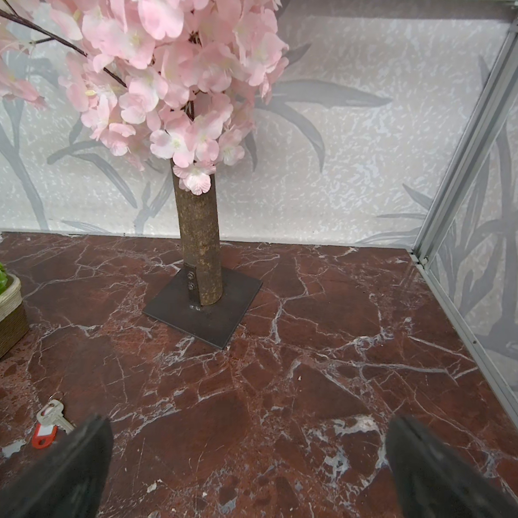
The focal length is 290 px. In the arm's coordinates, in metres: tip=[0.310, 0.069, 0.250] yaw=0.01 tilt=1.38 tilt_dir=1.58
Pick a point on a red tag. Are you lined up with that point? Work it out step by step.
Red tag: pixel (46, 432)
Where the gripper would land, going straight down: below the image
Error right in the image ≈ -0.223 m
Error up in the image ≈ 0.099 m
Image right, in the arm's axes = (cos(yaw), sin(yaw)) = (cos(0.01), sin(0.01)) = (1.000, 0.010)
Image up, in the arm's axes = (-sin(yaw), cos(yaw)) = (-0.010, 1.000)
Move = error right × image right + error up × image up = -0.223 × (1.000, 0.010) + 0.099 × (-0.010, 1.000) = (-0.224, 0.097) m
New position = tip + move = (0.310, 0.069) + (-0.224, 0.097) = (0.086, 0.166) m
Length of the move = √((-0.224)² + 0.097²) = 0.244 m
Lined up (within 0.02 m)? 0.244 ≥ 0.02, so no
